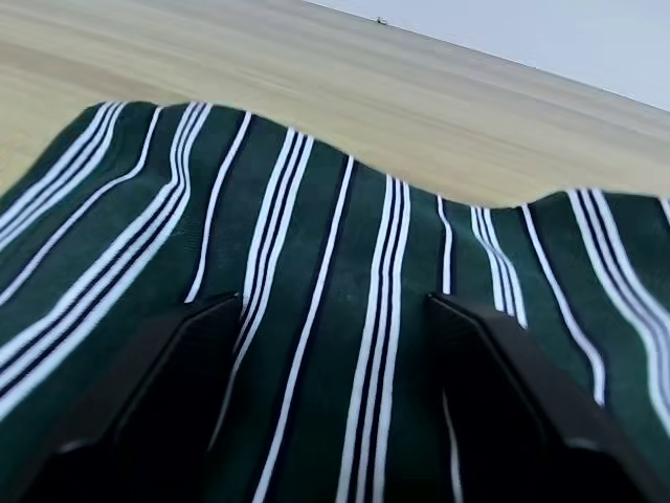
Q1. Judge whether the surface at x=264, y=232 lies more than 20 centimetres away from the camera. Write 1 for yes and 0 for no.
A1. 0

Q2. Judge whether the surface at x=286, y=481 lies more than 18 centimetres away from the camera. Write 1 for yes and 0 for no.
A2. 0

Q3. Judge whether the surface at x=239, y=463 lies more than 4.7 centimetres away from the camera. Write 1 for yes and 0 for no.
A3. 1

